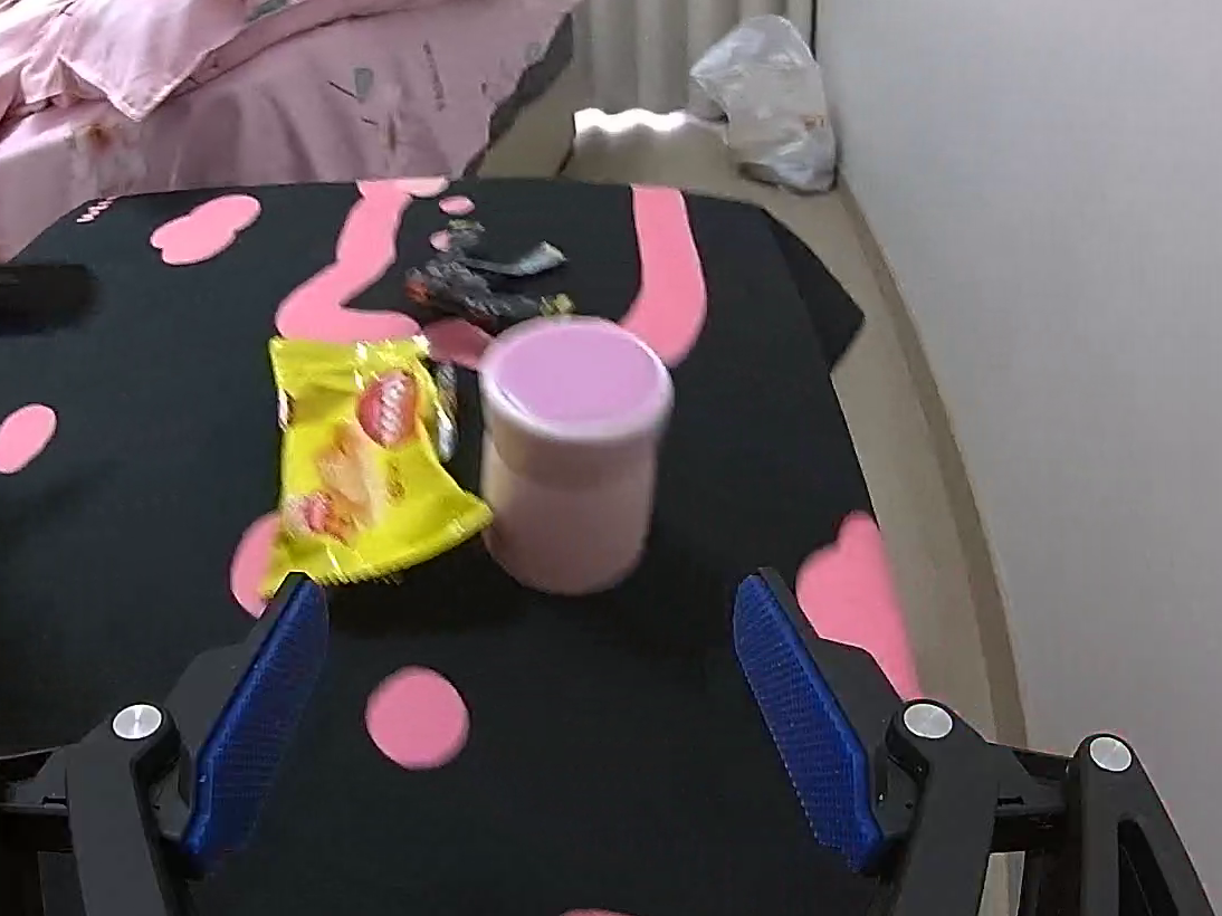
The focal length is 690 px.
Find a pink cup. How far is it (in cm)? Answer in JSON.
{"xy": [569, 469], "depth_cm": 17.2}
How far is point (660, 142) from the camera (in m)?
1.905
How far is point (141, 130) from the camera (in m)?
0.467
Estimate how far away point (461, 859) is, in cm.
14.3
